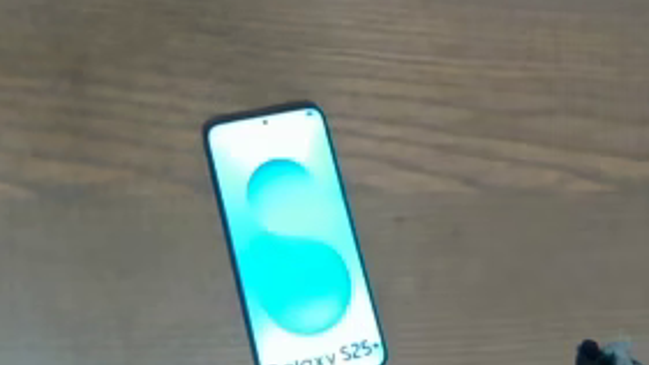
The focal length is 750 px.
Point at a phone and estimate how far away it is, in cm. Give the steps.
Pixel: (310, 313)
Edge pixels: (233, 260), (352, 231)
Size in the image = sqrt((352 - 233)**2 + (260 - 231)**2) = 122 px
Real size ~ 7.2 cm
Depth = focal length * real size / size in the image = 750 * 7.2 / 122 = 44.3 cm
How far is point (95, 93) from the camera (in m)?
0.44
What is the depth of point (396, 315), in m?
0.44
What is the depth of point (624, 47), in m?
0.53
